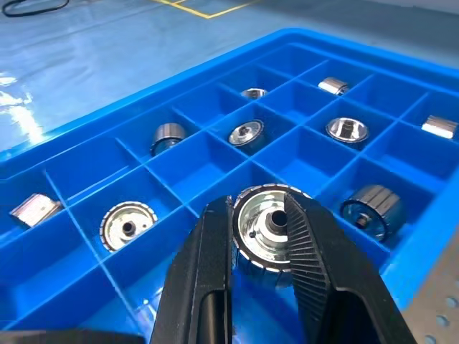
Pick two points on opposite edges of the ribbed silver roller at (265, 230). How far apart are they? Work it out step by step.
Real size ≈ 3.4 cm
Opposite edges: (255, 279), (275, 184)
Size in the image = √((275 - 255)² + (279 - 184)²) = 97 px
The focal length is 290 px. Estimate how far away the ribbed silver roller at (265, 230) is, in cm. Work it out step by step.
Distance = focal length × real size / size in the image = 290 × 3.4 / 97 = 10.2 cm
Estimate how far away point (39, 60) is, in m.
0.474
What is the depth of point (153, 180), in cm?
19.9
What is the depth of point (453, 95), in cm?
21.6
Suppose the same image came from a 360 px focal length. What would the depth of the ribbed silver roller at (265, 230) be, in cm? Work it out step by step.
Distance = focal length × real size / size in the image = 360 × 3.4 / 97 = 12.6 cm
